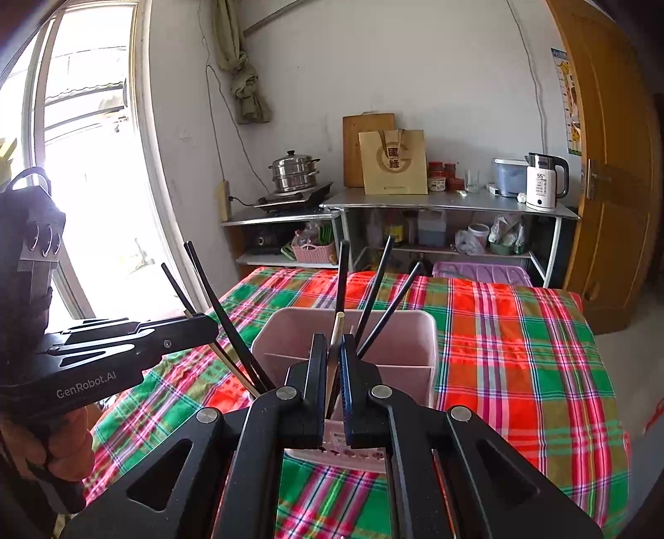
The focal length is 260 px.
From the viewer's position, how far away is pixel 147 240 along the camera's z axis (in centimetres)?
289.5

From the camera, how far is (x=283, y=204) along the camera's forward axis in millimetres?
1215

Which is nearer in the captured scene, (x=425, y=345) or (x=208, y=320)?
(x=208, y=320)

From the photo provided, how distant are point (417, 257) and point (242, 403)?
4.429ft

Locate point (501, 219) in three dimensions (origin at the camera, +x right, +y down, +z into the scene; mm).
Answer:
(843, -288, 1030)

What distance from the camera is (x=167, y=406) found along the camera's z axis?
292mm

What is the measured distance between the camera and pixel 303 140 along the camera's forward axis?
144.0 centimetres

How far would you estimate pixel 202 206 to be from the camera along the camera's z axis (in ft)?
4.047

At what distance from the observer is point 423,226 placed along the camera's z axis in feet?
4.260

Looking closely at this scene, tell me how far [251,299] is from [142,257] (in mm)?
3763

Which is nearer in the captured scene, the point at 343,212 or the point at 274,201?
the point at 343,212

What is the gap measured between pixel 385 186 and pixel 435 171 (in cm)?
31.3

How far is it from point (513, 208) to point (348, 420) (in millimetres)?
1104

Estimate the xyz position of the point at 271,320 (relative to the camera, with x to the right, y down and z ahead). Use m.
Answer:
(-0.055, 0.039, 0.234)

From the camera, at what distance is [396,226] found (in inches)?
53.75

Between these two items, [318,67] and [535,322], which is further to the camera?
[318,67]

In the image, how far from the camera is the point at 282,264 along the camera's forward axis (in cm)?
137.1
